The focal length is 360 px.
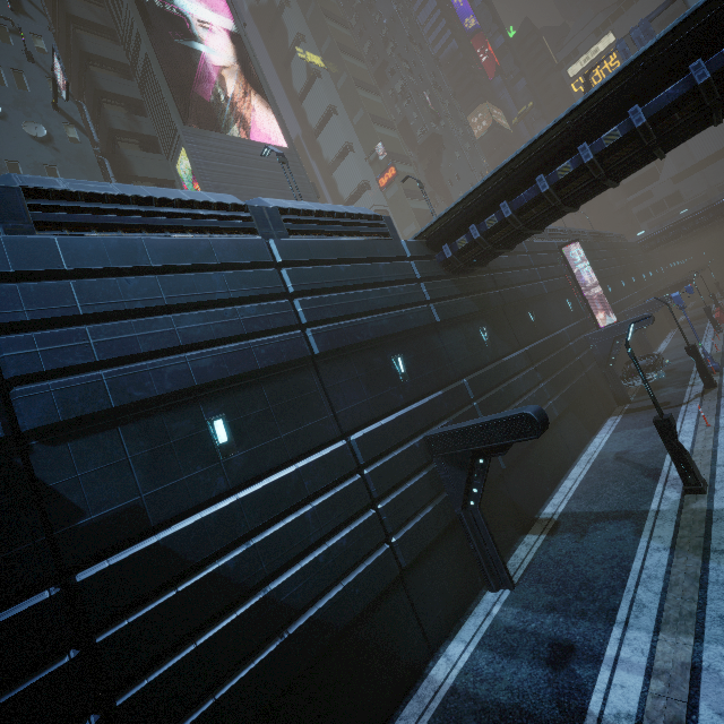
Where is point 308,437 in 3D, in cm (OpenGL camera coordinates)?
(-135, -189, -908)

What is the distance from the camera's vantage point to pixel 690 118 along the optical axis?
31.9 feet

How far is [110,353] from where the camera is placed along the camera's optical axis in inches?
270

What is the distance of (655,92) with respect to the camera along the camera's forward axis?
9.75m

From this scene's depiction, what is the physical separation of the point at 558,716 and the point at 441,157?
69.7 m

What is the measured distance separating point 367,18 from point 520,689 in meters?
89.5

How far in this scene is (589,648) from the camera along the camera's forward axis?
770 cm

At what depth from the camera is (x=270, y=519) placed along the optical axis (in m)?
7.68

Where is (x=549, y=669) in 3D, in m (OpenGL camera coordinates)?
(3.94, -6.47, -7.62)

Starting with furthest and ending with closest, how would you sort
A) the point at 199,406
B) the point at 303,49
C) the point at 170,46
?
the point at 303,49 > the point at 170,46 > the point at 199,406

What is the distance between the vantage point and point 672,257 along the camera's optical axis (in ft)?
228

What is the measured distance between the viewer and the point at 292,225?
11484mm

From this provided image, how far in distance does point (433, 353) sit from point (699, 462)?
1019 centimetres

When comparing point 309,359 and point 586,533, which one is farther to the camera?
point 586,533

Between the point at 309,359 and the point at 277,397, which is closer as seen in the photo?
the point at 277,397

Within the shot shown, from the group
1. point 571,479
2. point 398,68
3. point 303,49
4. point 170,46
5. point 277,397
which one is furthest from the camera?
point 398,68

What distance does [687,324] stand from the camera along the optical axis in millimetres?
42969

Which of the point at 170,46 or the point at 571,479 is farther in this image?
the point at 170,46

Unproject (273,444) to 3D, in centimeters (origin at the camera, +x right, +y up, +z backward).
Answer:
(-207, -192, -845)

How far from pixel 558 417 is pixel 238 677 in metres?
16.7

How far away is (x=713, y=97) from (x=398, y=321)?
981 cm

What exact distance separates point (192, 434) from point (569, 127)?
44.1 ft

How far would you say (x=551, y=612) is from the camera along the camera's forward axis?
907 cm
